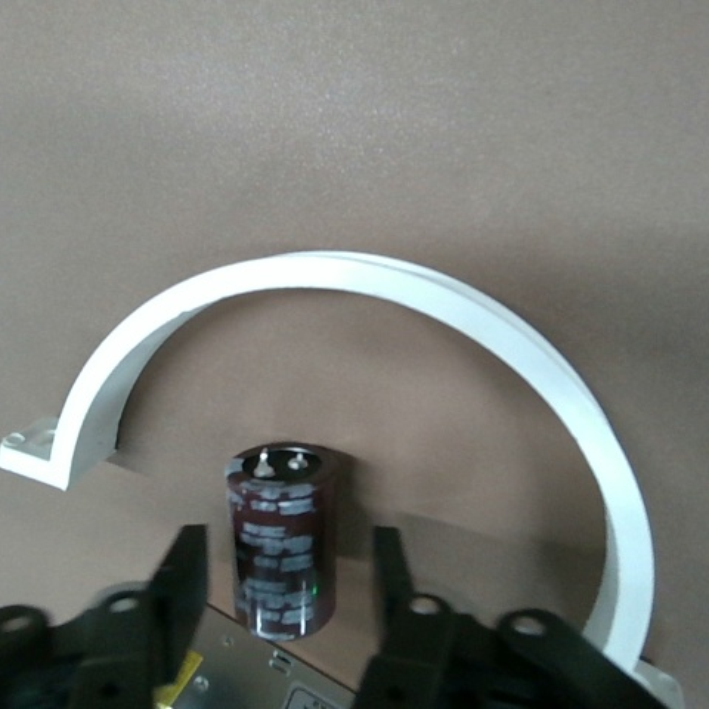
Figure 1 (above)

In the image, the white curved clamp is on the left.
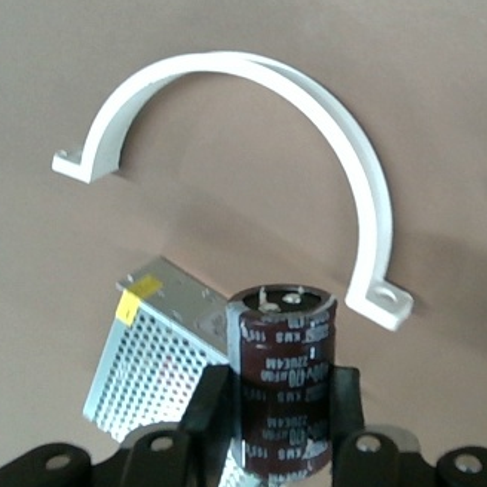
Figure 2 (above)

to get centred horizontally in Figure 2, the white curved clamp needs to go left.
